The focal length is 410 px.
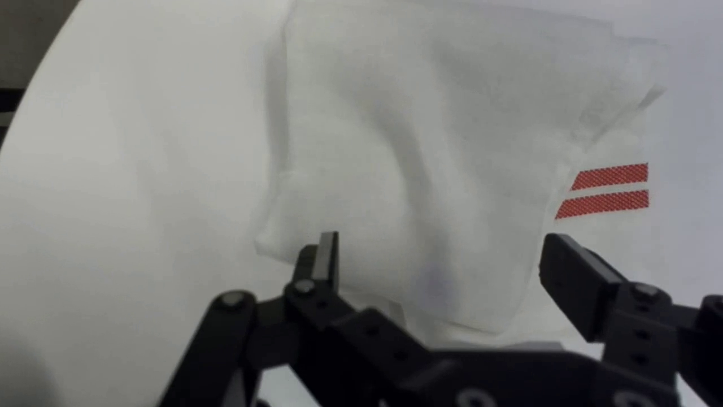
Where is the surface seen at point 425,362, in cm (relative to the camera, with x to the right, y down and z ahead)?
(1.2, 3.2, 8.4)

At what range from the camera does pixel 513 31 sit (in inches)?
7.70

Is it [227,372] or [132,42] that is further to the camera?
[132,42]

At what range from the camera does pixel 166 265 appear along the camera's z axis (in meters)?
0.26

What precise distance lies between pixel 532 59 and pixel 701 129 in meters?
0.10

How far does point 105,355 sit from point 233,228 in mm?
131

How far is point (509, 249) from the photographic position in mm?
236

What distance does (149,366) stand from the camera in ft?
0.91

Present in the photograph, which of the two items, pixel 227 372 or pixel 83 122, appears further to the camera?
pixel 83 122

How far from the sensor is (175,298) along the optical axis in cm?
26.3

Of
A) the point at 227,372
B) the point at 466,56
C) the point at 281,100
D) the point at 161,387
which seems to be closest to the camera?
the point at 227,372

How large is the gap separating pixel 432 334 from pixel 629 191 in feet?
0.45

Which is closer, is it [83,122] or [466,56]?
[466,56]

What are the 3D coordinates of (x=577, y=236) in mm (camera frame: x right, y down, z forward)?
(121, 18, 234)

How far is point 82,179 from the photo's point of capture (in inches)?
9.92

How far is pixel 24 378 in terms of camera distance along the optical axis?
0.941ft

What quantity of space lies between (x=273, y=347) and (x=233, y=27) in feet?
0.60

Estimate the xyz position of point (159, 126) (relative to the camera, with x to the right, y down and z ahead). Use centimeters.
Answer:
(-11.8, -4.6, 24.0)

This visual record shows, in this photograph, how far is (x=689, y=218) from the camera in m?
0.23

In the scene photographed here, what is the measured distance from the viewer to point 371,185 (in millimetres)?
226

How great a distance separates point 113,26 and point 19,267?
0.546 feet

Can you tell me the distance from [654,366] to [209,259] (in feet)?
0.76

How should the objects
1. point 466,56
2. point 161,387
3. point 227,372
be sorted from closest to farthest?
point 227,372 < point 466,56 < point 161,387
